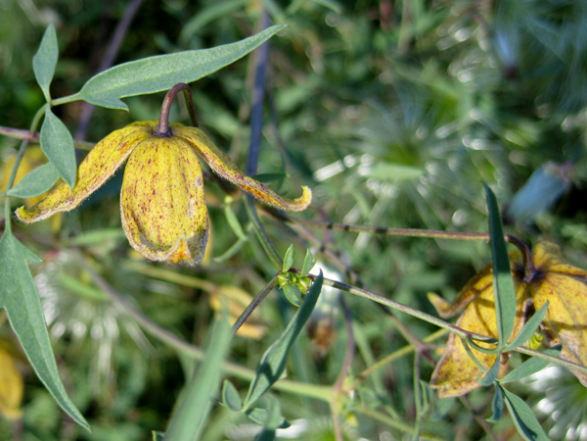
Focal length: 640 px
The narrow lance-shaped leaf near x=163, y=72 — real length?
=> I'd say 36 mm.
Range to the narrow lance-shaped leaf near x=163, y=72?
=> The depth is 97 mm.
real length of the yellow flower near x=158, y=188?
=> close to 44 mm
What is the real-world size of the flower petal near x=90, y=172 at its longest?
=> around 25 mm
